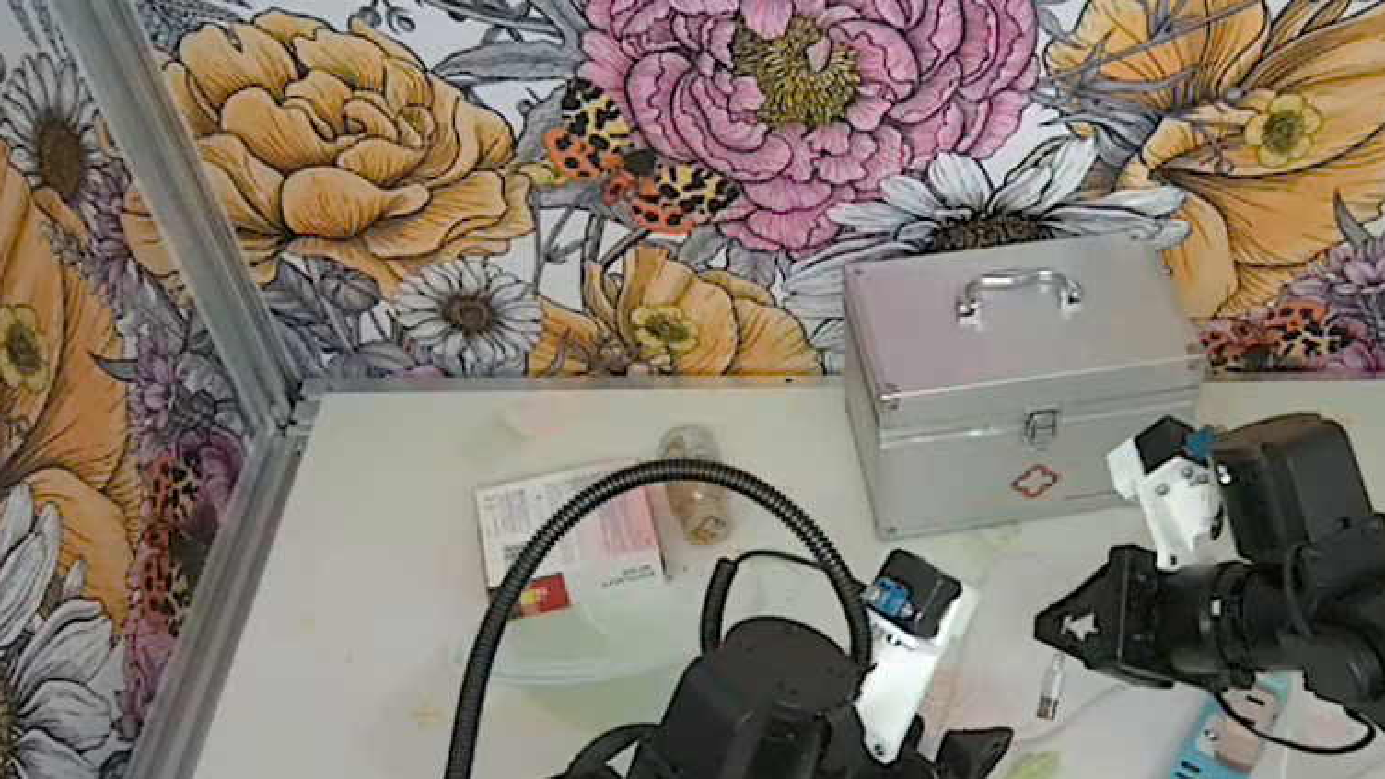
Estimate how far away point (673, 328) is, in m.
1.240
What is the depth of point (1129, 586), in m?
0.734
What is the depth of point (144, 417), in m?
1.074
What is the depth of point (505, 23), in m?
1.008
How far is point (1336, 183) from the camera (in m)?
1.119
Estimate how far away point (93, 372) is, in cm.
100.4
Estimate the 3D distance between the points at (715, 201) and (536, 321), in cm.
20.9
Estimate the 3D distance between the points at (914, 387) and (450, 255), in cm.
43.6
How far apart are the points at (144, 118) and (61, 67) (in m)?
0.077
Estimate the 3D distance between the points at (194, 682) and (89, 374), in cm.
24.9
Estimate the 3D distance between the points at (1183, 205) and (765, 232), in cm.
34.1
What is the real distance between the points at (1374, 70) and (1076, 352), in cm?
30.1
